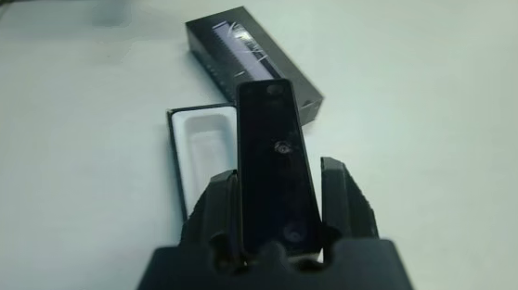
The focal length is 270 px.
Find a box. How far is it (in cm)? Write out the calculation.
Pixel: (234, 48)
Edge pixels: (224, 94), (277, 46)
Size in the image = sqrt((277 - 224)^2 + (94 - 46)^2) = 72 px
Physical size ≈ 5.6 cm
Distance from the camera = focal length * physical size / size in the image = 270 * 5.6 / 72 = 21.0 cm
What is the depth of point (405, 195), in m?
0.21
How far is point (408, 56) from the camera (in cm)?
27.4
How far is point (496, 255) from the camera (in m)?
0.20
